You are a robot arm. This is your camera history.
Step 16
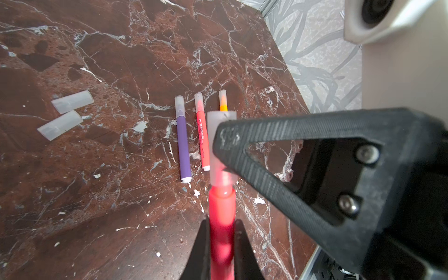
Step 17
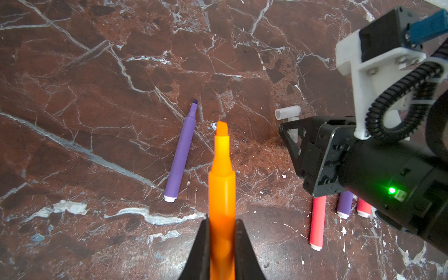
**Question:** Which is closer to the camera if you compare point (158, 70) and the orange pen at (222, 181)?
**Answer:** orange pen at (222, 181)

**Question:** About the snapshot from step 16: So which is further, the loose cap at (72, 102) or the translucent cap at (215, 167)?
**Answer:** loose cap

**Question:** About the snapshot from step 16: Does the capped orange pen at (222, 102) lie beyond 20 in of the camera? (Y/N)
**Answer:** N

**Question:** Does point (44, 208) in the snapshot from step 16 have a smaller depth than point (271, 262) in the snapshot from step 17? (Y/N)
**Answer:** Y

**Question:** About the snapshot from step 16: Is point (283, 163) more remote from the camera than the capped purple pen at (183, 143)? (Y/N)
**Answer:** Y

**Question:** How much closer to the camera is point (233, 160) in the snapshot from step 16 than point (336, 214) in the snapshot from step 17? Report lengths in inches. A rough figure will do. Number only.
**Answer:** 7

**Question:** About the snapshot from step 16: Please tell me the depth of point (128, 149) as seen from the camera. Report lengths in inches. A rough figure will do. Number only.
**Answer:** 8

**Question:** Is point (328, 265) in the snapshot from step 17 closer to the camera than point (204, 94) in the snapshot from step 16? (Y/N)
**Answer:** Y

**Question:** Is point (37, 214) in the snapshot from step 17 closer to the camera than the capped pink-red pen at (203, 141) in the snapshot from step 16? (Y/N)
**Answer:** Y

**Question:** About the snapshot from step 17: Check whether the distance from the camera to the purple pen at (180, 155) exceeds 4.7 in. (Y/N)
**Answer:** Y

